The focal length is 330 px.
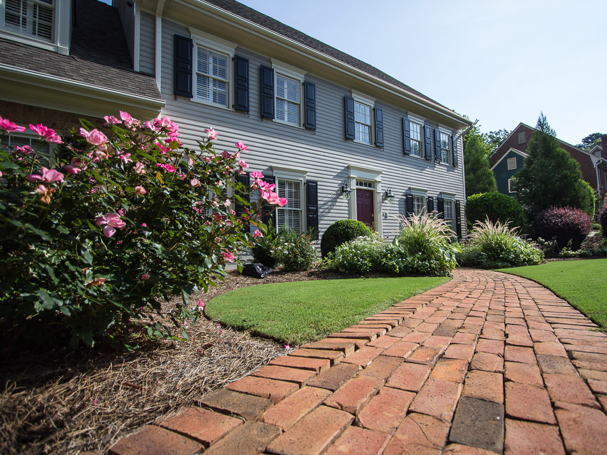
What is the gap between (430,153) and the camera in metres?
13.1

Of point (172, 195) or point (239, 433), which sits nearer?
point (239, 433)

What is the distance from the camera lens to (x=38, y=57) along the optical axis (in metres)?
5.50

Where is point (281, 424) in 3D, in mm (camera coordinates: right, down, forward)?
(-79, 697, 1157)

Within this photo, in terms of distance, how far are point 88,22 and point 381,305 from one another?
925 centimetres

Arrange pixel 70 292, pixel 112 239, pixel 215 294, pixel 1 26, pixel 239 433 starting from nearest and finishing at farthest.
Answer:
pixel 239 433
pixel 70 292
pixel 112 239
pixel 215 294
pixel 1 26

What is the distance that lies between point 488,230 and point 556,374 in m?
8.84

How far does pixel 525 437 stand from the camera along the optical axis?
1071 millimetres

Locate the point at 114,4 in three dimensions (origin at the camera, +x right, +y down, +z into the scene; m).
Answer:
(-5.45, -6.41, 9.40)

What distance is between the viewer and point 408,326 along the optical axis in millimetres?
2418

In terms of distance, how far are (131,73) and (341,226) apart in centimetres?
570

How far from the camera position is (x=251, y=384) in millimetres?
1497

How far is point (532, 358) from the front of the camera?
176 cm

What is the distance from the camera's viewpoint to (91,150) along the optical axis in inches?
62.0

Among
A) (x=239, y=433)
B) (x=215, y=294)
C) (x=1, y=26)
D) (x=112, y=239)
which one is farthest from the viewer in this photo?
(x=1, y=26)

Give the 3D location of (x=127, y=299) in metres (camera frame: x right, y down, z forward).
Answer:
(-0.84, 0.34, 1.55)

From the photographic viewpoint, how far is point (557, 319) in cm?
260

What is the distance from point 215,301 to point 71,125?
448 cm

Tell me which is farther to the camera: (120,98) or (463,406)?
(120,98)

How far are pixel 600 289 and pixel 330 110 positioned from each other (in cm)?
809

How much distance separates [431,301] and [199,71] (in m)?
7.12

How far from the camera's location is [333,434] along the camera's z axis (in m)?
1.09
